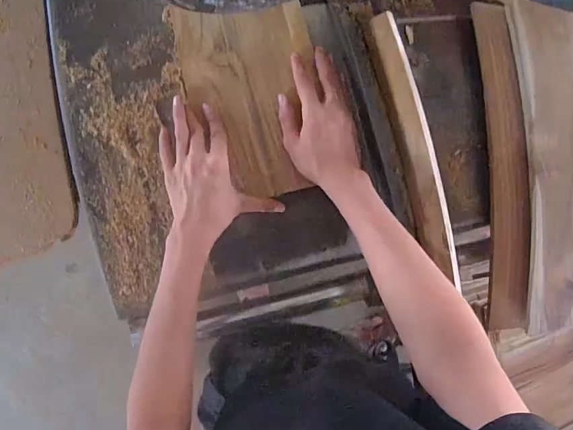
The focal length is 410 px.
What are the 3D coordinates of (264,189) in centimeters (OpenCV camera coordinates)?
(-2.8, -3.3, 53.0)

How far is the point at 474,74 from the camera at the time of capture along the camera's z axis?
22.28 inches

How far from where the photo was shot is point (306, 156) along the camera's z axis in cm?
50.3

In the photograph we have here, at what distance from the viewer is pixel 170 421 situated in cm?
38.9

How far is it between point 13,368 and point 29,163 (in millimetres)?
1610

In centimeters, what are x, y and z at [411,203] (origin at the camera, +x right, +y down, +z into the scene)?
(16.5, -1.8, 53.0)

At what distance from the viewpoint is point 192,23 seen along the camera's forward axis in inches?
20.12

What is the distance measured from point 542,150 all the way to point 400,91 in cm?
22.8

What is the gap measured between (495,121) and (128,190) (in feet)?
1.740

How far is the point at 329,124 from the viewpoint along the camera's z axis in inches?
19.45

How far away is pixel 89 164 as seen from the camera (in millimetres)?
531

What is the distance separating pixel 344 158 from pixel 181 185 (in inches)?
7.68

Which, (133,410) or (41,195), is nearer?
(133,410)

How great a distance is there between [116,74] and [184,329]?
36.1cm

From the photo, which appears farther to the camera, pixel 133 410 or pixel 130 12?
pixel 130 12

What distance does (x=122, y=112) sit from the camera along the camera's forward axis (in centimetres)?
52.9

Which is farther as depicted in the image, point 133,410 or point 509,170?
point 509,170

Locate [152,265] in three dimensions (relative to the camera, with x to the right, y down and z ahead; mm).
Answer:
(-185, 67, 545)

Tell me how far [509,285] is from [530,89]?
0.296 meters

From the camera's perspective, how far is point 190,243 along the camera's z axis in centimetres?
45.8

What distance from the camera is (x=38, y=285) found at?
1.645 meters
